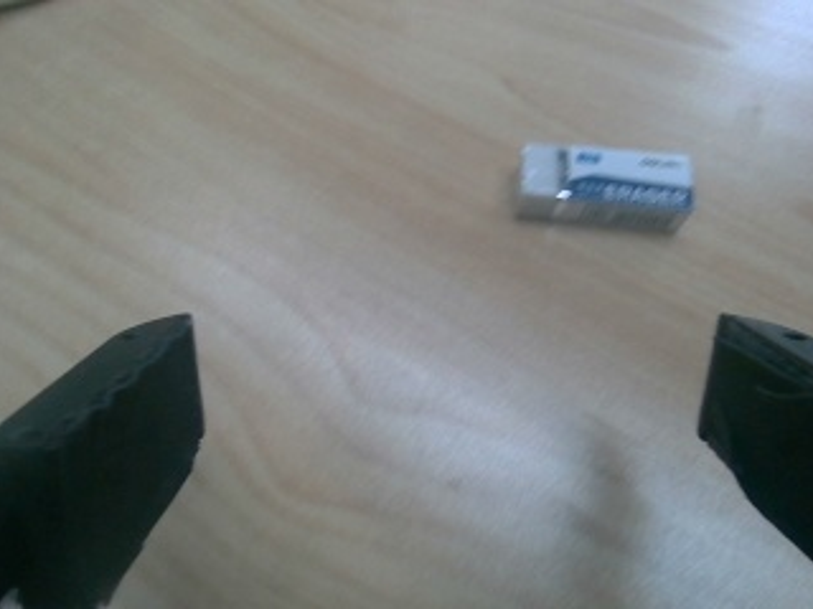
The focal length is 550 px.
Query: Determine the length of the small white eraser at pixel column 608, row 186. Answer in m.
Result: Looks like 0.043 m.
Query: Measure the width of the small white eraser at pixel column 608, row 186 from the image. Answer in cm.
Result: Looks like 1.9 cm.
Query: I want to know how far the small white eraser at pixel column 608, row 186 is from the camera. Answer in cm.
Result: Close to 14.1 cm.
